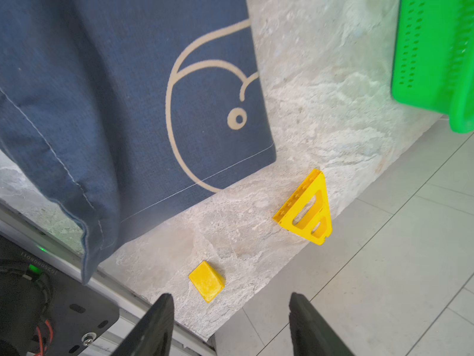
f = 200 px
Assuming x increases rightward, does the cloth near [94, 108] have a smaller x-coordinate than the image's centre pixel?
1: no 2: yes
2
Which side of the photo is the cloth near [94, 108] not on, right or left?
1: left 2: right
2
